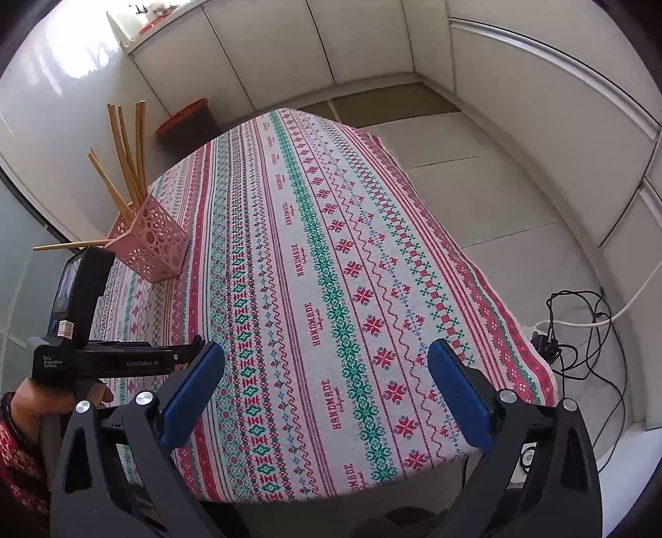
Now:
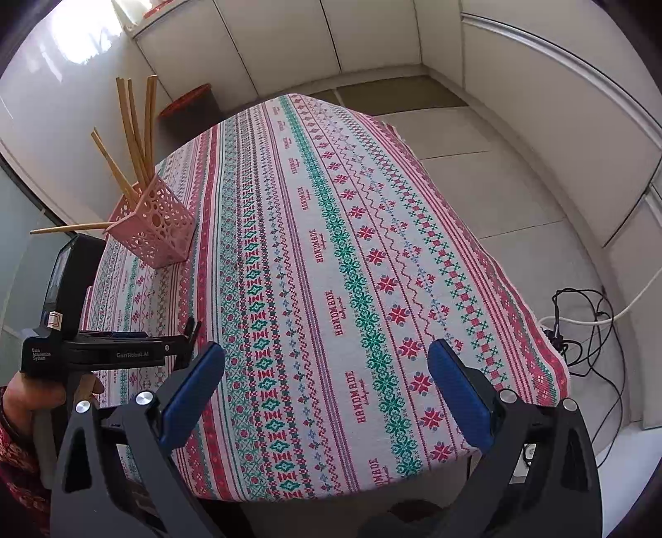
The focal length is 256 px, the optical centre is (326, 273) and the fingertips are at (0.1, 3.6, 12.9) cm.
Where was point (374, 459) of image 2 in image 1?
[349, 465]
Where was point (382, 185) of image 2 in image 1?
[363, 198]
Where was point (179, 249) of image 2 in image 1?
[173, 265]
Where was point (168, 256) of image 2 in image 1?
[162, 272]
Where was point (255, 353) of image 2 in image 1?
[240, 362]
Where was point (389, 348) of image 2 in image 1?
[364, 358]
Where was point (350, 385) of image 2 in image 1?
[326, 393]
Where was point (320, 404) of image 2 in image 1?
[297, 411]
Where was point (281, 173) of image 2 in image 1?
[268, 189]
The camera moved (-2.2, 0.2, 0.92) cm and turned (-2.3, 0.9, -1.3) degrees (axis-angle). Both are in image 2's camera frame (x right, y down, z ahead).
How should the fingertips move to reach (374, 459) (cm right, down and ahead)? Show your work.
Same point in image 1: (349, 465)
Lens distortion: too large to triangulate
Depth ~ 14.0 cm
Right of the camera ~ 3.3 cm
Down from the camera ~ 12.9 cm
From the fingertips = (right, down, depth) - fingertips = (3.3, 12.9, 14.0) - (0.1, 3.6, 12.9) = (3.2, 9.3, 1.1) cm
If I closed now, would that point be between the fingertips? no
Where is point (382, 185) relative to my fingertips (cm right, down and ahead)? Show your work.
Same point in image 1: (363, 198)
Lens distortion: too large to triangulate
Depth ~ 25.2 cm
Right of the camera ~ 5.9 cm
Down from the camera ~ -9.3 cm
From the fingertips = (right, down, depth) - fingertips = (5.9, -9.3, 25.2) - (0.1, 3.6, 12.9) = (5.8, -12.9, 12.3) cm
If I closed now, would that point be between the fingertips? no
